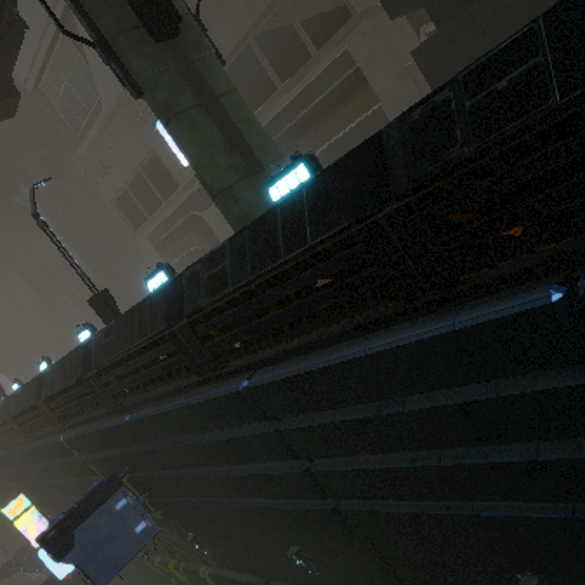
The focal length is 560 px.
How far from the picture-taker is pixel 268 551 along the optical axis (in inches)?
545

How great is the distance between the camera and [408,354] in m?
6.63

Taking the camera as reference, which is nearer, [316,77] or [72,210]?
[316,77]

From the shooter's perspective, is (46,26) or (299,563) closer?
(299,563)

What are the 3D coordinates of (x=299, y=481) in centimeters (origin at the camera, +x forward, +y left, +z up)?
(1024, -16, -354)

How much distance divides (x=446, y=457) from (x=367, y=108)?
60.4ft

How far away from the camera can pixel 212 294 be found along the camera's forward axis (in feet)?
32.7

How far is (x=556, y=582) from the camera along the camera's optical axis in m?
7.48

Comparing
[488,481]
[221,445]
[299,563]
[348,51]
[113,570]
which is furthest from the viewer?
[348,51]

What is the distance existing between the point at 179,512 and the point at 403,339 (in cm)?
1173

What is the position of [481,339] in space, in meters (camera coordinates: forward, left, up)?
(5.80, -2.05, -0.51)

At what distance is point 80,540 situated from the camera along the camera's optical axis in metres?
15.2

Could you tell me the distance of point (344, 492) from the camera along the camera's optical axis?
9402 millimetres

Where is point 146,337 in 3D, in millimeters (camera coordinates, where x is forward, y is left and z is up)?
(12445, 3131, -1015)

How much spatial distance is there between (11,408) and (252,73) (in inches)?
719

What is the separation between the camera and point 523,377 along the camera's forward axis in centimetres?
591

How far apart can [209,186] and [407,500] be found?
7.50 metres

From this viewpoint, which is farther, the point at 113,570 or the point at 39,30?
the point at 39,30

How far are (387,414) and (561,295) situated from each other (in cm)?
321

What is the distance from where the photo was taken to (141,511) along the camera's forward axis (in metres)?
16.2

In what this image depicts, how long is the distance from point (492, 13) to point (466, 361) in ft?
38.0

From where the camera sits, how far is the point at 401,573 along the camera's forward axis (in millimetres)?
10165

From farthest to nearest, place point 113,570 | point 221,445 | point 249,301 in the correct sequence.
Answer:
point 113,570
point 221,445
point 249,301
